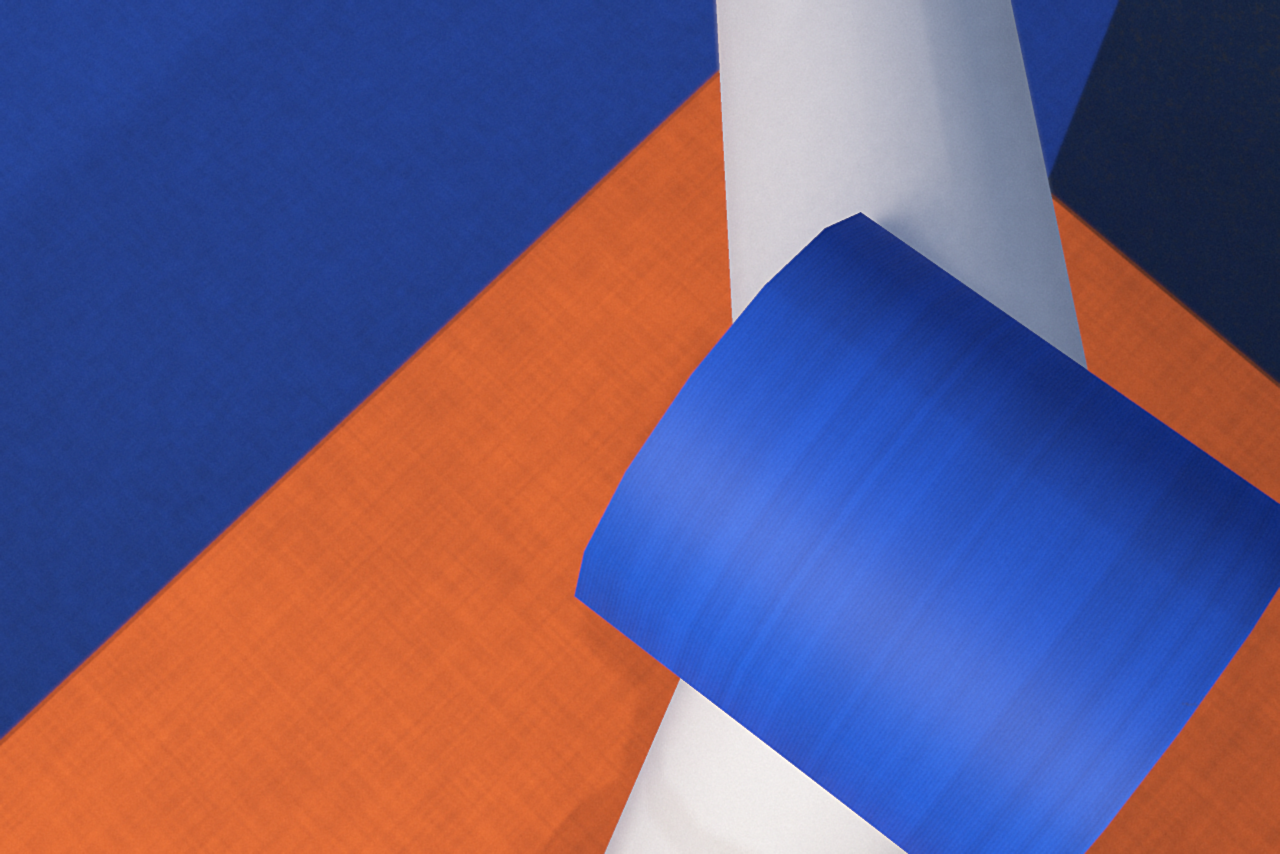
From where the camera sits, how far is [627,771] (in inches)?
19.92

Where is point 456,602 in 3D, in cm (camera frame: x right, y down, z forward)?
(-4.6, 4.4, 52.0)

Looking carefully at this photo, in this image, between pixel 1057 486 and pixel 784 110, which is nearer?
pixel 1057 486

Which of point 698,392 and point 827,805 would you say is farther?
point 827,805

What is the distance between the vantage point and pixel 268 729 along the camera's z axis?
51.1 cm

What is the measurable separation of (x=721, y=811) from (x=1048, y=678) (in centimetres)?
6.4

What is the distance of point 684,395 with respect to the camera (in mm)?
200

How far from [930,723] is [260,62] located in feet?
3.774

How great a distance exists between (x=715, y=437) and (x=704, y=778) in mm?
61

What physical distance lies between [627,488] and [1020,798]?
4.8 centimetres

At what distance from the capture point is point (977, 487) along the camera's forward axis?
19.6cm

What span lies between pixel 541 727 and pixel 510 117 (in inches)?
31.80

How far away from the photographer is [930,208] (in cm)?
22.8

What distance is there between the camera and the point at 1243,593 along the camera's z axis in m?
0.193

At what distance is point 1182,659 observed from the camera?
0.190 metres

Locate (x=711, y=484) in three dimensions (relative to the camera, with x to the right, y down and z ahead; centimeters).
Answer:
(0.7, 0.6, 20.0)

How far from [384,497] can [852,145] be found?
0.310 metres

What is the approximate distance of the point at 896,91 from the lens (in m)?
0.242

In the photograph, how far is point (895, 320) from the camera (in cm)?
20.4

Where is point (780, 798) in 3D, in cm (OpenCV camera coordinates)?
(1.6, 4.2, 23.2)
